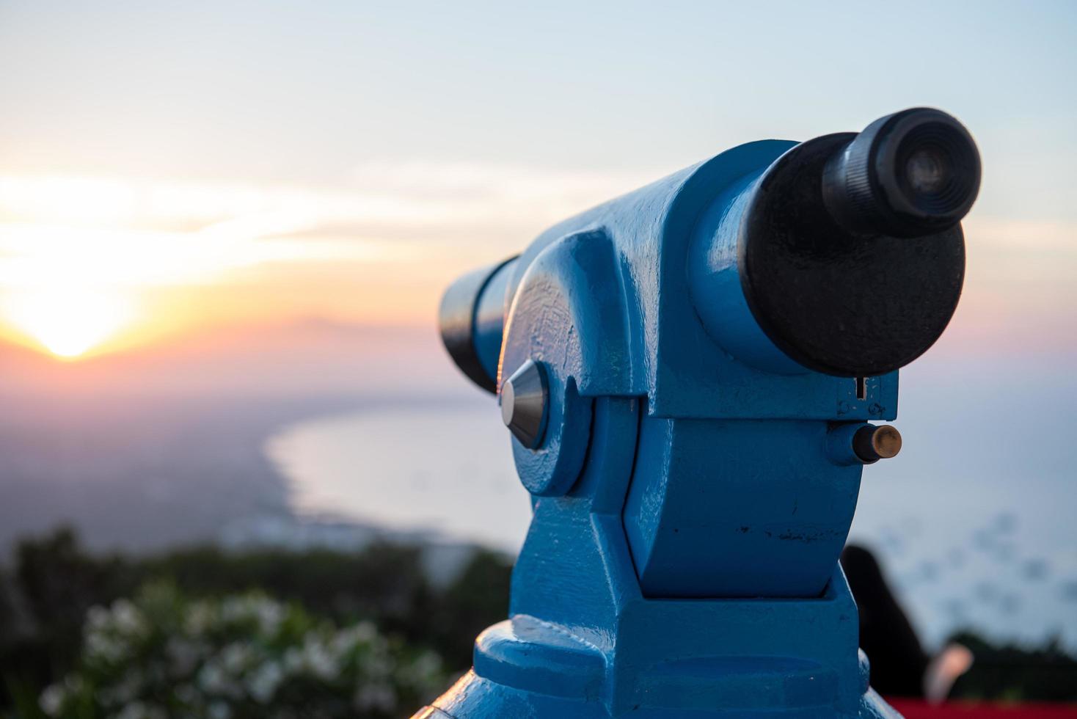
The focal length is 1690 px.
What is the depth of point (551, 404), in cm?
88.6
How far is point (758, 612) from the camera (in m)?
0.843
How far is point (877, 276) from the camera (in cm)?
75.8
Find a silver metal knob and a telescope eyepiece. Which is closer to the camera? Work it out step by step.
Silver metal knob: at (526, 403), depth ~ 89.2 cm
Telescope eyepiece: at (904, 175), depth ~ 70.1 cm
Comparison: 70.1 < 89.2
Answer: telescope eyepiece
